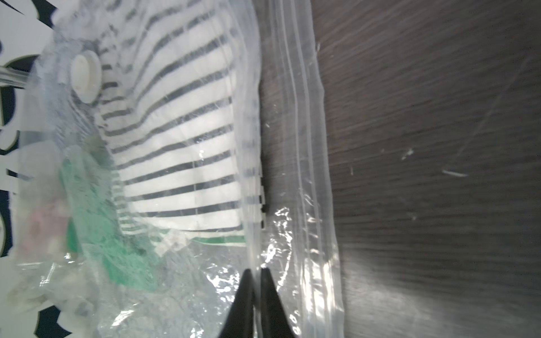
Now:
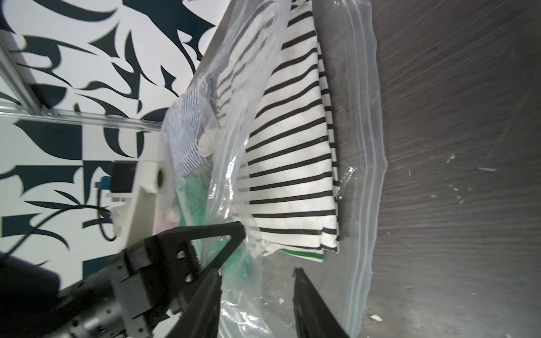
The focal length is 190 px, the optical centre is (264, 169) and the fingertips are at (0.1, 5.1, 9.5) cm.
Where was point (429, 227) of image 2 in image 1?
[369, 249]
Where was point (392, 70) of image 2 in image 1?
[341, 11]
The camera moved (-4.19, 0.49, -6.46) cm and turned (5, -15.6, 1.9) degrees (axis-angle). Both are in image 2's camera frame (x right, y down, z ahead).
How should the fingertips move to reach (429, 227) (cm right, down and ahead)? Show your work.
In image 1: (369, 249)
Lens distortion: small
Without the rotation = (369, 249) rotated by (-5, 15.6, -1.9) degrees = (463, 286)
Shift in y = 286 - 227 = 59 px
Pixels from centre = 286 - 169 = 117 px
Depth = (focal length * move down - pixels from centre * move ahead) / shift = (190 * 0.49 - 117 * (-6.46)) / 59 = (93.1 - (-755.82)) / 59 = 848.92 / 59 = 14.4 cm
Right of the camera: about 12.6 cm
Down from the camera: about 4.1 cm
Offset = (right, down, depth) - fingertips = (12.6, 4.1, 14.4) - (0.1, 5.1, 9.5) = (12.5, -1.0, 4.9) cm
Between the fingers? no
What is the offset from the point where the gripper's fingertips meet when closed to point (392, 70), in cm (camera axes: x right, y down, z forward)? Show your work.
In image 1: (341, 11)
Lens distortion: small
Without the rotation = (341, 11) rotated by (-5, 15.6, -1.9) degrees = (396, 12)
Shift in y = 12 - 70 = -58 px
Pixels from centre = 12 - 169 = -157 px
Depth = (focal length * move down - pixels from centre * move ahead) / shift = (190 * 0.49 - (-157) * (-6.46)) / (-58) = (93.1 - 1014.22) / (-58) = -921.12 / (-58) = 15.9 cm
Right of the camera: about 10.8 cm
Down from the camera: about -7.7 cm
Offset = (right, down, depth) - fingertips = (10.8, -7.7, 15.9) - (0.1, 5.1, 9.5) = (10.7, -12.8, 6.4) cm
Between the fingers? no
